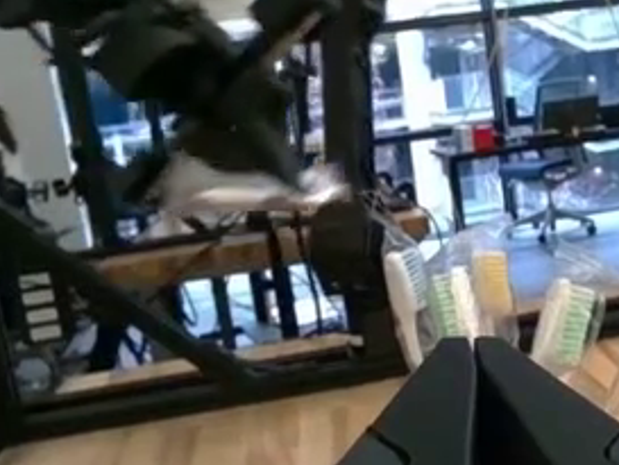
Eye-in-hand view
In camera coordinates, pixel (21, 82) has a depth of 3.607 metres.
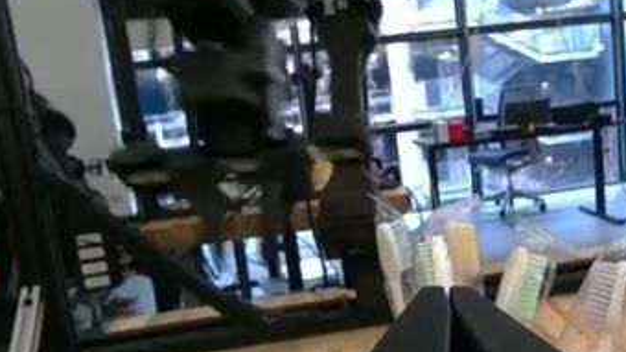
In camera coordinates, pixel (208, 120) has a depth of 0.453 metres.
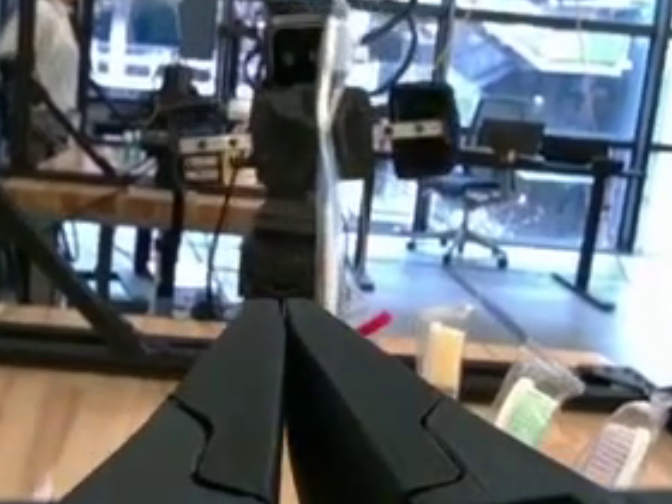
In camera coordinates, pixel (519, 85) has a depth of 4.825 metres.
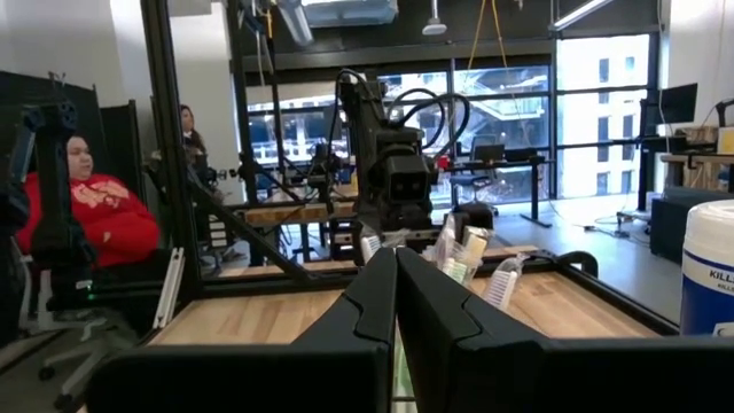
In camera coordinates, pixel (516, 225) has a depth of 4.075 metres.
